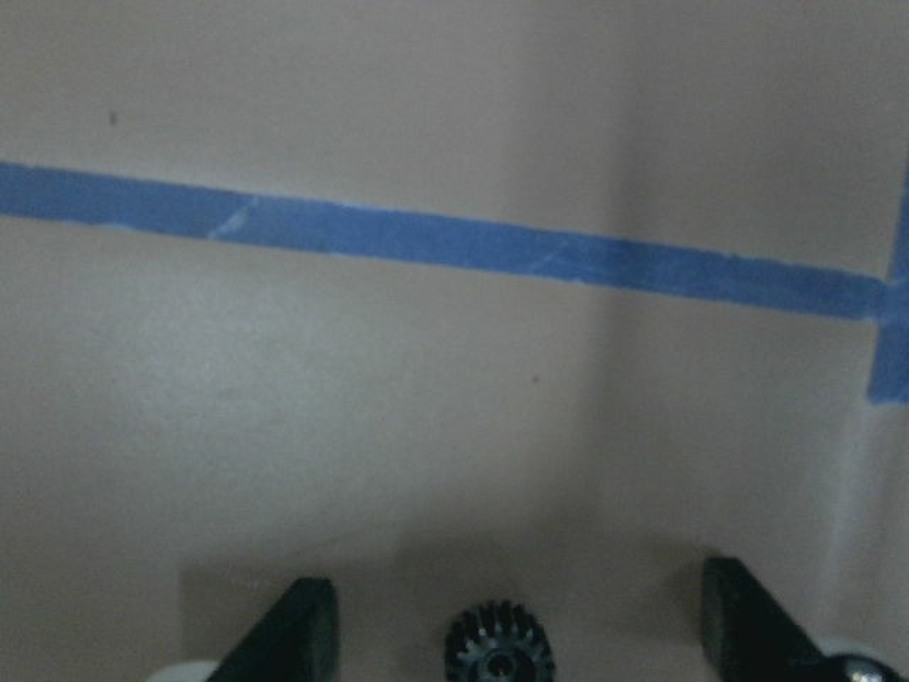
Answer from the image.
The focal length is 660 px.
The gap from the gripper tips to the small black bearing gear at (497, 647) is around 2.8cm.
